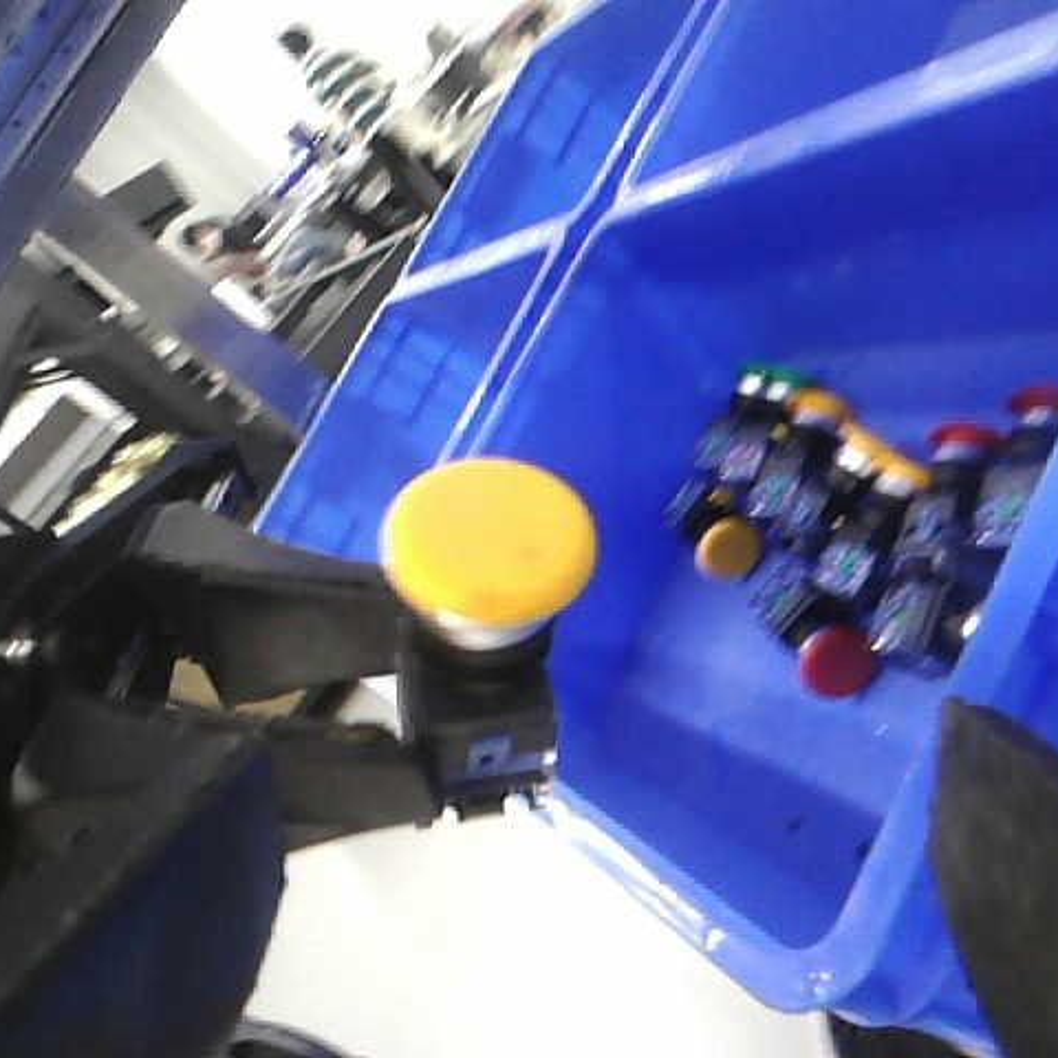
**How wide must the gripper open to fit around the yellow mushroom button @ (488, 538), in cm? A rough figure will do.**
4

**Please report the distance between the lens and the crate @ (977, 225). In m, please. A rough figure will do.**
0.51

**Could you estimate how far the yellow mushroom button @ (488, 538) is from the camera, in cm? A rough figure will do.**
19

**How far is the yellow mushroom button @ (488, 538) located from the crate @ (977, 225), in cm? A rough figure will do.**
40

